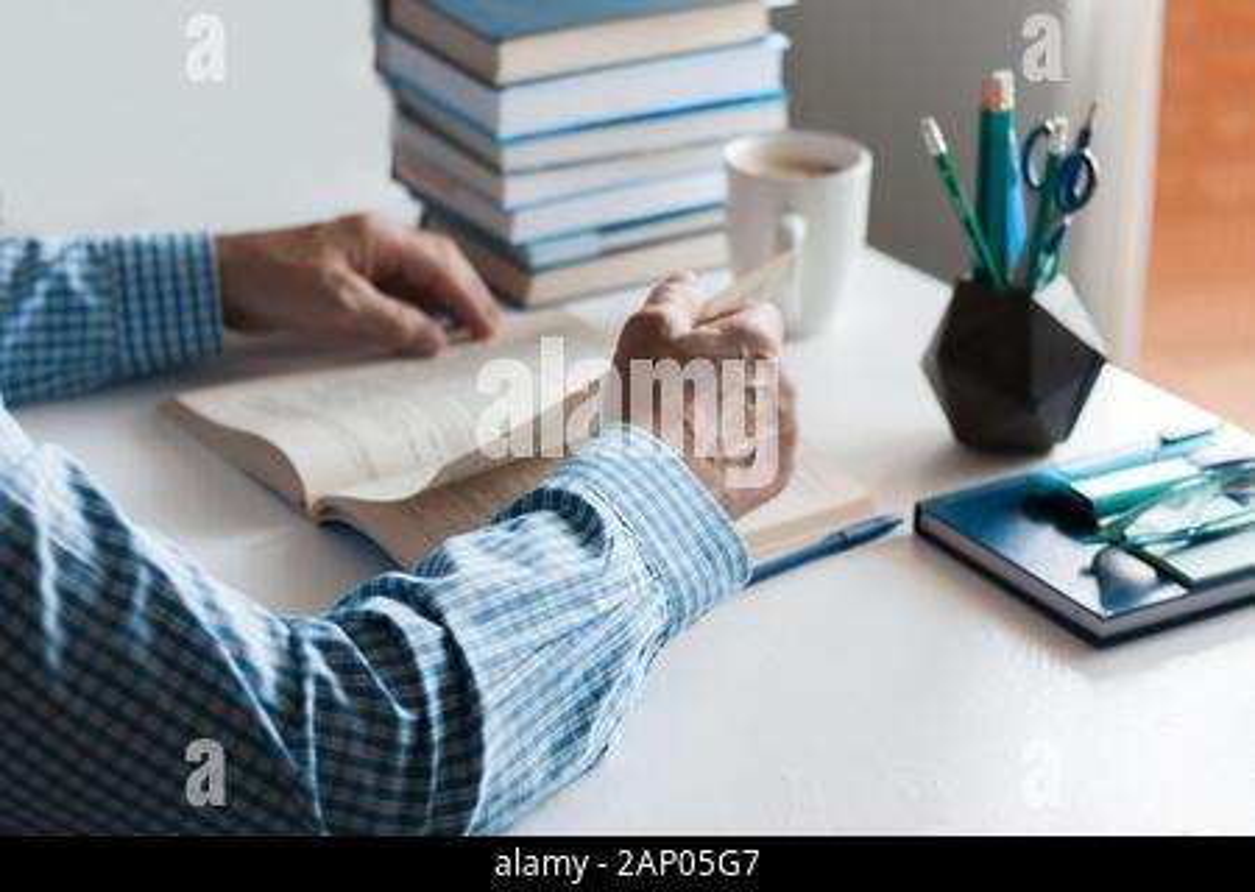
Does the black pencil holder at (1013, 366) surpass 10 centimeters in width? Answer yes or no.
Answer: no
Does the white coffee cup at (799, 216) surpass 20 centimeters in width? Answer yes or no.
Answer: no
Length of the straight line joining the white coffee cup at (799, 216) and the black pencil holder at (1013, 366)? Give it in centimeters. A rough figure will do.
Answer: 18 centimeters
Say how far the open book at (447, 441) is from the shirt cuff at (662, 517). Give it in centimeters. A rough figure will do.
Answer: 17 centimeters
